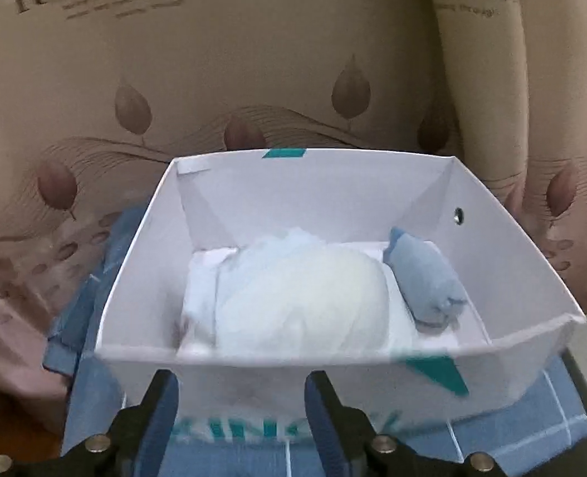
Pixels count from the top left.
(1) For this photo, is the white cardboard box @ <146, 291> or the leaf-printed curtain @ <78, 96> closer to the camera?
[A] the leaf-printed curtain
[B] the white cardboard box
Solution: B
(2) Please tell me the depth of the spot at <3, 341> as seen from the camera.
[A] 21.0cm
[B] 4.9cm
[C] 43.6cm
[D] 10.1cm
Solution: C
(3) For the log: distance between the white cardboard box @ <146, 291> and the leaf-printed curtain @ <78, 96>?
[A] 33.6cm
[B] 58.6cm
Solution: A
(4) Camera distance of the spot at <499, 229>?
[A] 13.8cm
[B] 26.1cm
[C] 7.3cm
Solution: B
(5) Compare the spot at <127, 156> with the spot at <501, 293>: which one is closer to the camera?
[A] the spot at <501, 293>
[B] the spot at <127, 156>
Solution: A
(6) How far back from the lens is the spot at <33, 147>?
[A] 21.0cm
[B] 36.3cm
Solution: B
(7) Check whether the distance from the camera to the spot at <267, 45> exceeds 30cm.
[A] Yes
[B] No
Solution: A
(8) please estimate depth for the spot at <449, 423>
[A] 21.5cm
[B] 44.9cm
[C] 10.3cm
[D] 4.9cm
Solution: A
